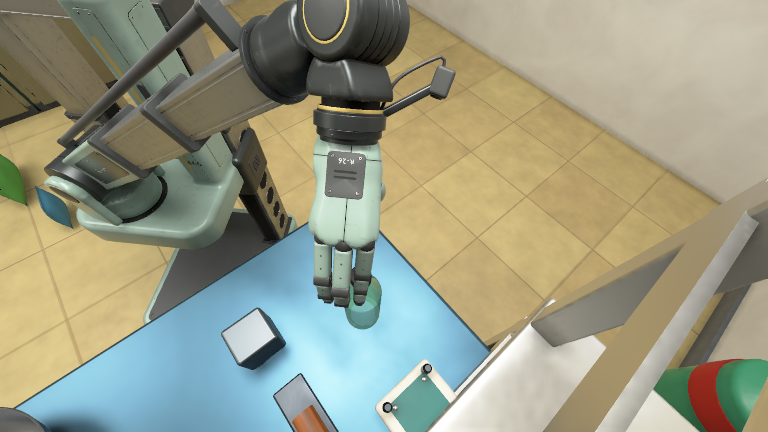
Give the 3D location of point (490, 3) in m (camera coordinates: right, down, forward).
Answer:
(0.803, -1.602, 2.402)

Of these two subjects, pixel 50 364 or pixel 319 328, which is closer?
pixel 319 328

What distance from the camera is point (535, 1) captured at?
215.4 cm

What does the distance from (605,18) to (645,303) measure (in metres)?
2.372

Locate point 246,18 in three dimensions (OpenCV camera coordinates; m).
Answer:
(-1.201, -1.725, 2.782)

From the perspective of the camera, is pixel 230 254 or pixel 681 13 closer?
pixel 230 254

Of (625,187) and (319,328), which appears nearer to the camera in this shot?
(319,328)

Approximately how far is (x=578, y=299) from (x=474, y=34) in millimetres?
2801

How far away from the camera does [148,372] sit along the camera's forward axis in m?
0.584

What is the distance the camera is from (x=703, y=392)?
3.480ft

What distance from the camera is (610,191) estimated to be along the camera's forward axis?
1965 mm

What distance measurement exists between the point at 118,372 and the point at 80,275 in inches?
54.95

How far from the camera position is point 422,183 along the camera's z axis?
1.935 meters

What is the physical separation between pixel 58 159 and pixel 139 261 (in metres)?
1.163

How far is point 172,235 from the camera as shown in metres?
0.784

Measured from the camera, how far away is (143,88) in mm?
594

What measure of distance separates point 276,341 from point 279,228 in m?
0.842

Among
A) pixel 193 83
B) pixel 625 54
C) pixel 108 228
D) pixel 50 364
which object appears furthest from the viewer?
pixel 625 54

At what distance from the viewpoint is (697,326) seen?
1.556 m

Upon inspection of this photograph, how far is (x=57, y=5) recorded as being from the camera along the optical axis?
0.596m

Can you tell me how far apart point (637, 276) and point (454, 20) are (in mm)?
2979

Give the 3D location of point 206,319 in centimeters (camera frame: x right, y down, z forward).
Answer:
(-35.4, 20.7, 63.6)

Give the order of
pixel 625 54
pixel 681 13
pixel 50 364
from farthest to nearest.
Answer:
pixel 625 54, pixel 681 13, pixel 50 364
